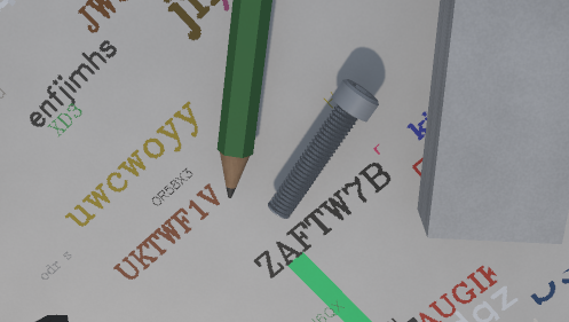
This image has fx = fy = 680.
Along the camera's viewing axis, the bolt near column 323, row 146 is 194 millimeters out.
Between the point at column 255, row 118 and the point at column 550, row 38, the lens is nearest to the point at column 550, row 38.
The pencil near column 247, row 44 appears at a camera distance of 186 millimeters.
The bolt near column 323, row 146 lies at a distance from the pencil near column 247, row 44 of about 35 millimeters.
In this image, the depth of the block near column 513, row 73 is roughly 173 millimeters.
From the viewpoint of this photo, the point at column 555, row 128 is 177 millimeters away.
